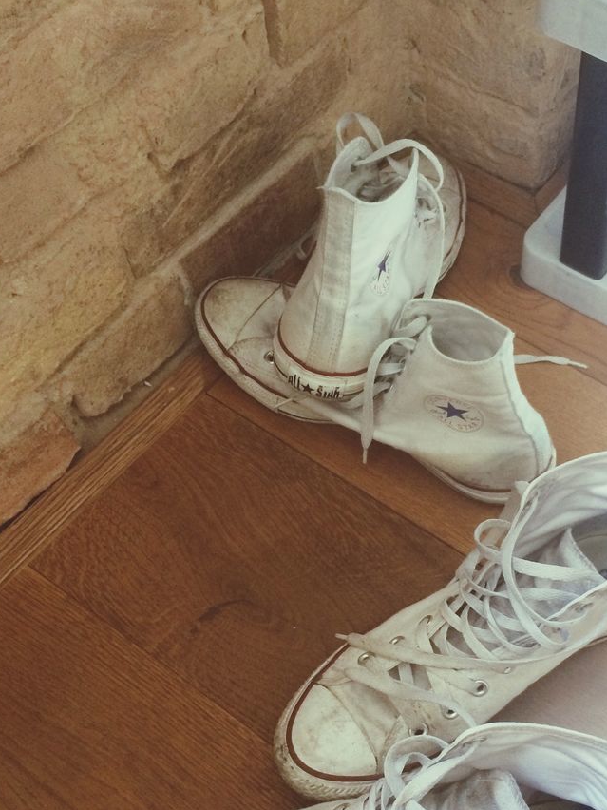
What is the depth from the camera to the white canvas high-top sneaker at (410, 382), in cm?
100.5
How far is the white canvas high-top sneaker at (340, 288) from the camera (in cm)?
101.4
